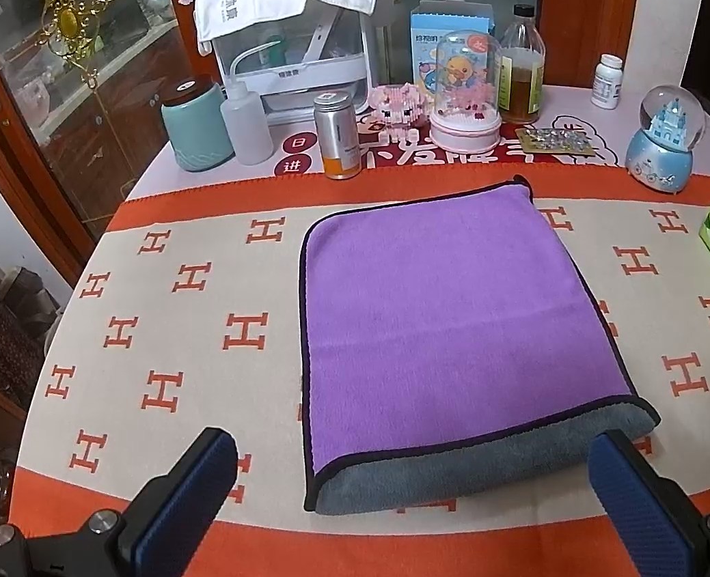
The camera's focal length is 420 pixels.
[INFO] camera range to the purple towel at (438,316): 39cm
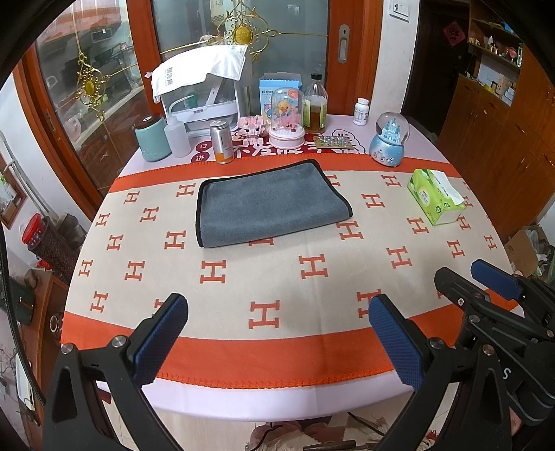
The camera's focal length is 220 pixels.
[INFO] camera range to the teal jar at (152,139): 54cm
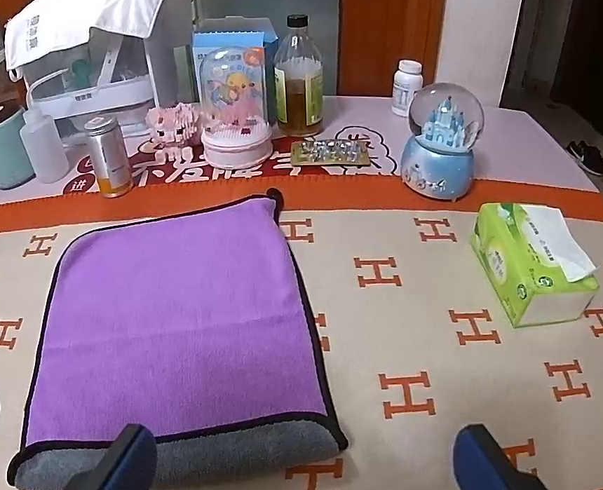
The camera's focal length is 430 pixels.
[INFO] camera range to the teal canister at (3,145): 58cm
